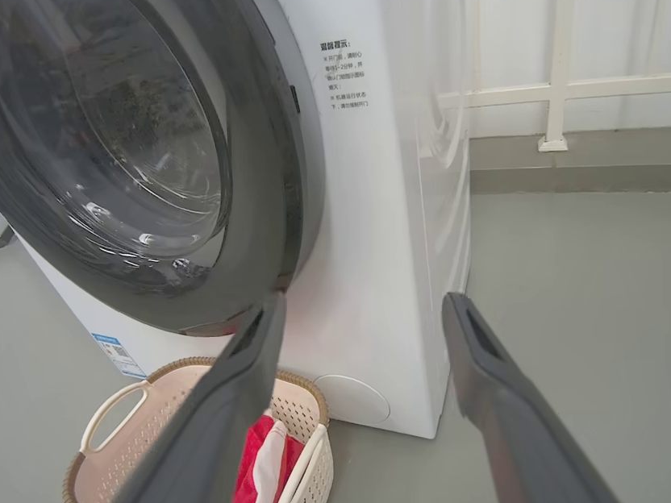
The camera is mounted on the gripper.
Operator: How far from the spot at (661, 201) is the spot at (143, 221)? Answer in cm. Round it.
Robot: 112 cm
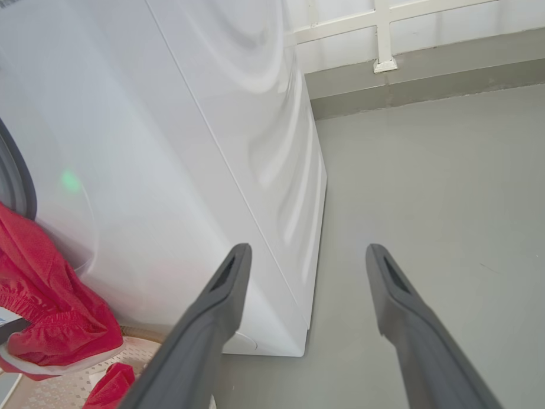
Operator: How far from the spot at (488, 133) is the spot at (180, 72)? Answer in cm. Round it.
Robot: 77 cm
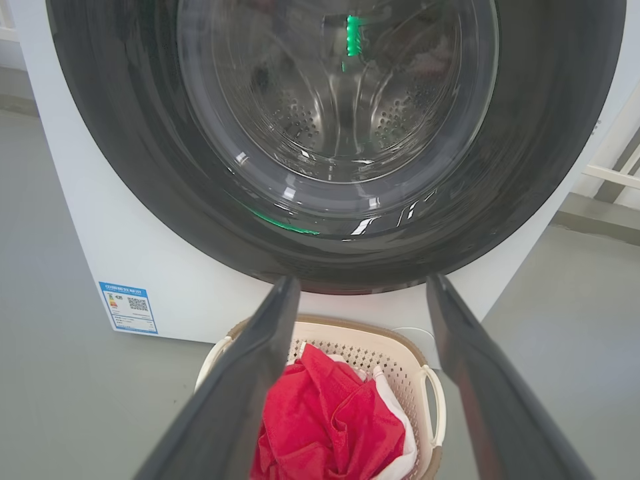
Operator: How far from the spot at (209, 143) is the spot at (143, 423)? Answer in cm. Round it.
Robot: 43 cm
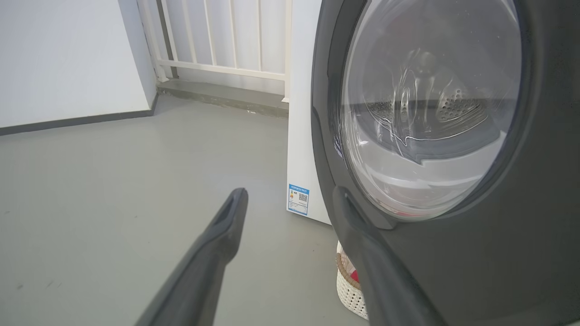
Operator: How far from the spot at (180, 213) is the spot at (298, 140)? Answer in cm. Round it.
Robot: 50 cm
